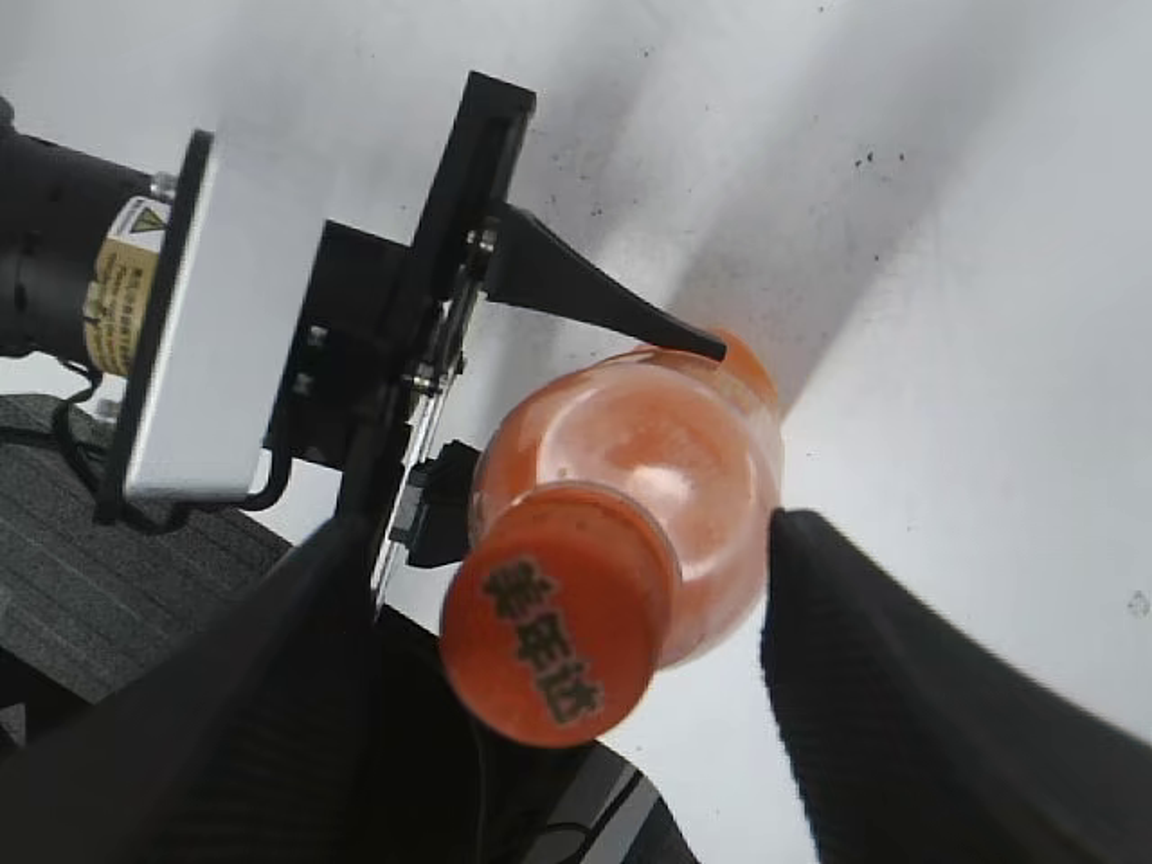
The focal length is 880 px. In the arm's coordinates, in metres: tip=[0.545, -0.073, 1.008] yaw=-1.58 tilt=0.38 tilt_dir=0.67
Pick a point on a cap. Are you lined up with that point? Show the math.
Cap: pixel (555, 621)
Spot straight below the gripper: (571, 584)
Gap right in the image ≈ 0.000 m
Gap up in the image ≈ -0.002 m
Image right, in the arm's axes = (cos(yaw), sin(yaw)) = (cos(-1.58), sin(-1.58)) = (-0.009, -1.000)
Image up, in the arm's axes = (-sin(yaw), cos(yaw)) = (1.000, -0.009)
Move = gap right × image right + gap up × image up = 0.000 × (-0.009, -1.000) + (-0.002) × (1.000, -0.009) = (-0.002, 0.000) m
Target = tip + move = (0.545, -0.073) + (-0.002, 0.000) = (0.543, -0.073) m
Distance to move = √((-0.002)² + 0.000²) = 0.002 m
Lined up (within 0.02 m)? 0.002 < 0.02, so yes
